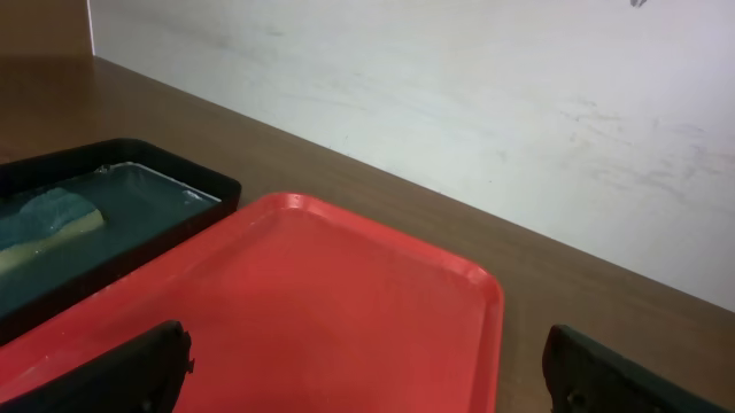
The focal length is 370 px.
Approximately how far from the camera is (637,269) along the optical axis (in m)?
0.545

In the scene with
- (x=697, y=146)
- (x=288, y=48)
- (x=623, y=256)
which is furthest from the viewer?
(x=288, y=48)

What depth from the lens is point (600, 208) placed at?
0.541 metres

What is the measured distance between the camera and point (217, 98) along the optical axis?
2.600 ft

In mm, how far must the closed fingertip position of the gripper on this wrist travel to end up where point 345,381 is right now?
211

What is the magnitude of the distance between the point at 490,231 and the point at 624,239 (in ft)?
0.626

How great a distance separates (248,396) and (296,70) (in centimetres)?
57.7

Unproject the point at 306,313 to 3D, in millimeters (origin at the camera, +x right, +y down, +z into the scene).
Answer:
(-52, 97, 331)

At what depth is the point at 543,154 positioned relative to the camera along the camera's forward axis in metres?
0.550

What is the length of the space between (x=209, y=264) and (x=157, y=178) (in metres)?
0.182

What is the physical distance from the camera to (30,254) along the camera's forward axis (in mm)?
312

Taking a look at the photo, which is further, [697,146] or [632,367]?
[697,146]

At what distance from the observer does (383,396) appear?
0.905 ft

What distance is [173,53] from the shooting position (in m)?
0.804

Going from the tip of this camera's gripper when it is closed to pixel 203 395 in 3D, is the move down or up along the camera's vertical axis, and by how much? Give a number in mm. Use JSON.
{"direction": "down", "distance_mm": 92}

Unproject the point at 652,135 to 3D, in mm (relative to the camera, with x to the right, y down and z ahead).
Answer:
(380, -91, 485)

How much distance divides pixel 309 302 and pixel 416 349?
0.343ft

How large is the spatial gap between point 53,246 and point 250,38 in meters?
0.522

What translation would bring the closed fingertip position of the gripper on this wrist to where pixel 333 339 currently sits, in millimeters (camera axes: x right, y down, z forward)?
(-25, 78, 219)

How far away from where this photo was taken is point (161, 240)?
33.7 centimetres

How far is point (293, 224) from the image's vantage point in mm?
451

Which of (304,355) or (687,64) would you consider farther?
(687,64)

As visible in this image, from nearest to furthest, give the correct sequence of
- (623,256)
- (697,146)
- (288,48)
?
1. (697,146)
2. (623,256)
3. (288,48)

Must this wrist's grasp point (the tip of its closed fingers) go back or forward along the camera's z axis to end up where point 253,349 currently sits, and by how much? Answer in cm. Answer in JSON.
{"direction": "forward", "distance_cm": 19.1}

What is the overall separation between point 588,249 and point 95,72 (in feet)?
3.311

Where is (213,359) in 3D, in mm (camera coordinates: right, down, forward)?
(-110, 113, 270)

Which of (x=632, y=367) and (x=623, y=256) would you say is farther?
(x=623, y=256)
